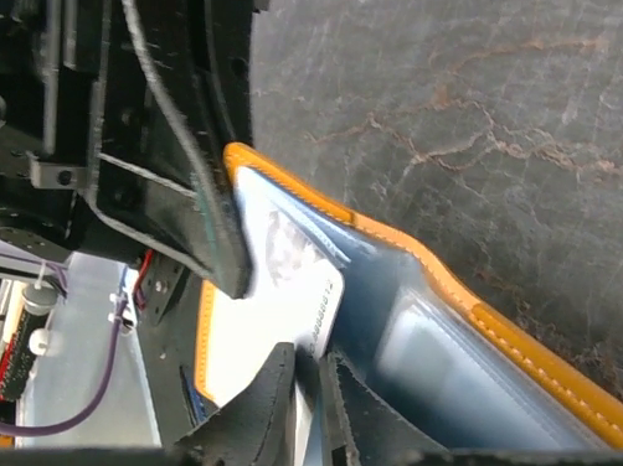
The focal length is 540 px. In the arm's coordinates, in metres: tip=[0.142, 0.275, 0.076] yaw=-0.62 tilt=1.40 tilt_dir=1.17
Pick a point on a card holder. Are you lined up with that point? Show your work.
Card holder: at (474, 381)
Where the gripper would land, going straight down: (462, 385)
Offset right in the image ≈ 0.053 m
Offset up in the image ≈ -0.019 m
Image right, in the arm's axes = (cos(yaw), sin(yaw)) = (cos(-0.62), sin(-0.62)) = (0.814, -0.581)
Image up, in the arm's axes = (-sin(yaw), cos(yaw)) = (0.581, 0.814)
Move = offset right * image right + offset up * image up = 0.053 * (0.814, -0.581) + (-0.019) * (0.581, 0.814) = (0.032, -0.046) m
Target = tip + move = (0.142, 0.275) + (0.032, -0.046) = (0.174, 0.229) m
Length of the move = sqrt(0.032^2 + (-0.046)^2) = 0.056 m
Lined up (within 0.02 m)? 0.056 >= 0.02, so no
